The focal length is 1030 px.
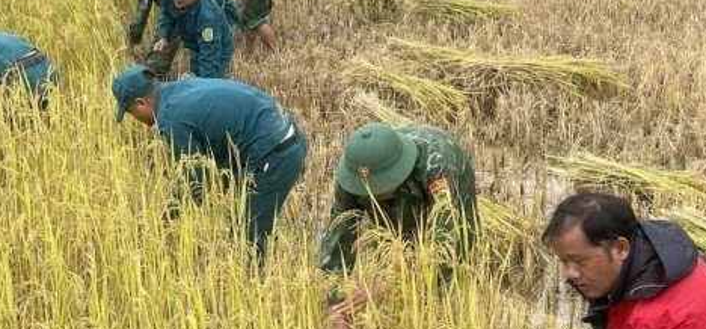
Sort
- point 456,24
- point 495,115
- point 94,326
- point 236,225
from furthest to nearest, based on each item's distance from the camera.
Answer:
point 456,24 → point 495,115 → point 236,225 → point 94,326

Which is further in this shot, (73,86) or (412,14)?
(412,14)

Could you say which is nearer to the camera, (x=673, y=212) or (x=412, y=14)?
(x=673, y=212)

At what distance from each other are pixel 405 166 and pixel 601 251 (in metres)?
0.99

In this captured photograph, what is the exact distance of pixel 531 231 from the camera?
13.4 feet

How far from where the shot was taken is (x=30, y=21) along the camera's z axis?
6034 mm

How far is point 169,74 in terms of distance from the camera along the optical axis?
629cm

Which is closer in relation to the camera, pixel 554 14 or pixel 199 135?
pixel 199 135

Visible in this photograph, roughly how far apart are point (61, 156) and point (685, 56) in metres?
3.71

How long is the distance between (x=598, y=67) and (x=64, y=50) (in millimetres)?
2957

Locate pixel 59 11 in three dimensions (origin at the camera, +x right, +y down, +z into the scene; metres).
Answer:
(-1.79, -0.93, 6.24)

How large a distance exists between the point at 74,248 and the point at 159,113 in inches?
29.1

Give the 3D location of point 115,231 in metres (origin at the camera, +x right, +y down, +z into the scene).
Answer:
(-0.74, 0.21, 3.19)

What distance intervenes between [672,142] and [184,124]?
95.6 inches

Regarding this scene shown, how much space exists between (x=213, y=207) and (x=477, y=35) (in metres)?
3.54

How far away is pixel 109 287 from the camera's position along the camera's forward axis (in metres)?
3.05

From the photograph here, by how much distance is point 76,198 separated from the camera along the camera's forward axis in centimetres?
346

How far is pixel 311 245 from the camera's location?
3.91 m

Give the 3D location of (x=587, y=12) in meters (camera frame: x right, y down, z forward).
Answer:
(1.59, -1.03, 7.09)

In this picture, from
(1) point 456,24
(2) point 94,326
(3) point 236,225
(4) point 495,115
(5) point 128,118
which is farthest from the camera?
(1) point 456,24

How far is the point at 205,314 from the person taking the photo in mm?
2654

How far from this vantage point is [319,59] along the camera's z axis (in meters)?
6.43

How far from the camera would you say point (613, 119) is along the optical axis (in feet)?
17.5
